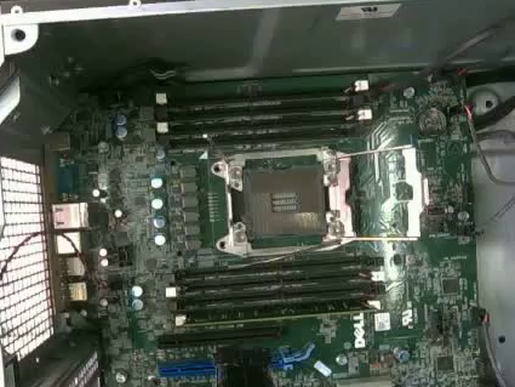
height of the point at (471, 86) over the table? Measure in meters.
0.000
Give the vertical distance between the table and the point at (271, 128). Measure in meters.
0.018
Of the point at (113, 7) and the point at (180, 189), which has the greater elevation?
point at (113, 7)
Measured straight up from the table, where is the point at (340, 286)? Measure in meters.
0.019
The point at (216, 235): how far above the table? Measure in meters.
0.017
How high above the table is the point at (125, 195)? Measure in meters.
0.018
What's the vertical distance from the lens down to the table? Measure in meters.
0.368
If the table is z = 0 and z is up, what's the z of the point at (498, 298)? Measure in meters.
0.000
